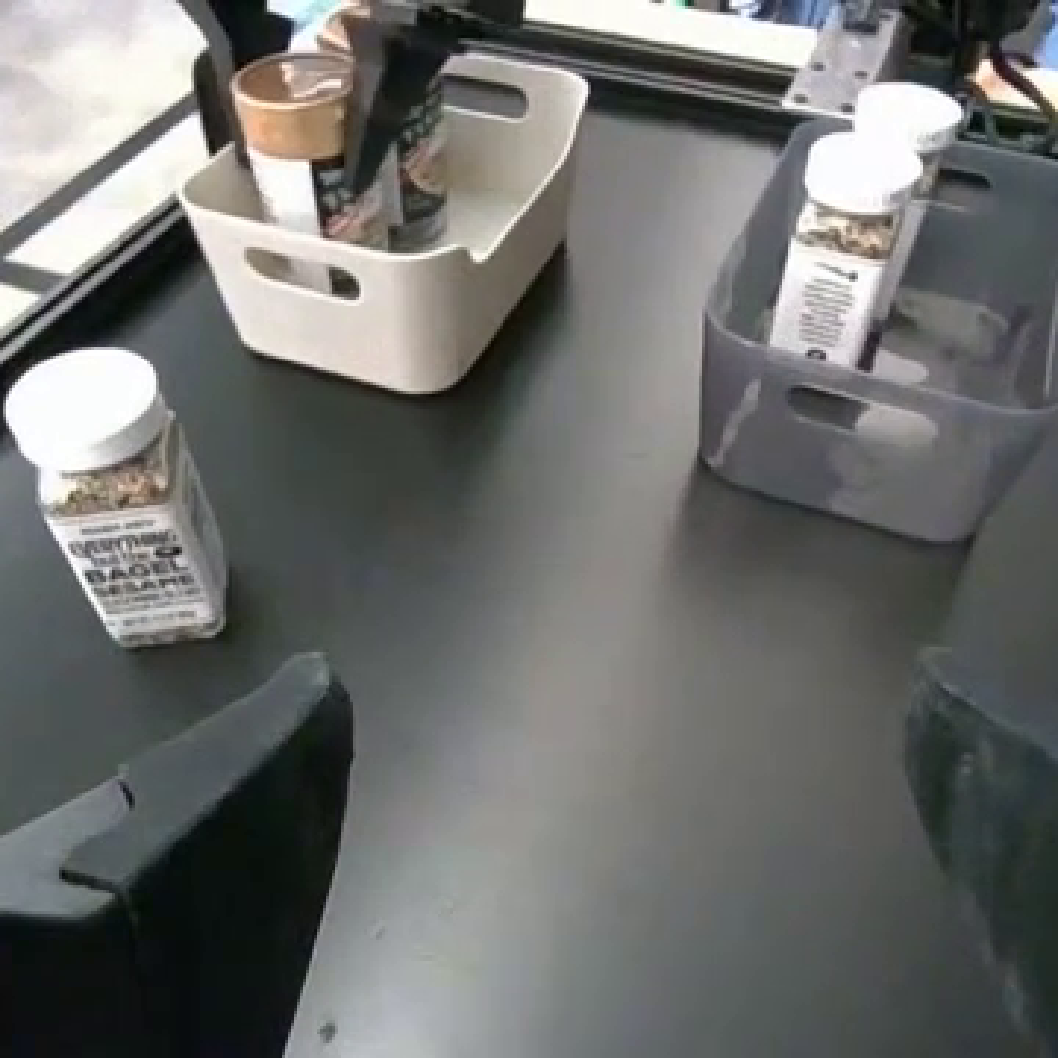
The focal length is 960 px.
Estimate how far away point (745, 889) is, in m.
0.30
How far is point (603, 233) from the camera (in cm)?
55.5
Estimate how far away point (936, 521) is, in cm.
38.6
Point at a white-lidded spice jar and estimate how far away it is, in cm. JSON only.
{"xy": [95, 427], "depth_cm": 28.7}
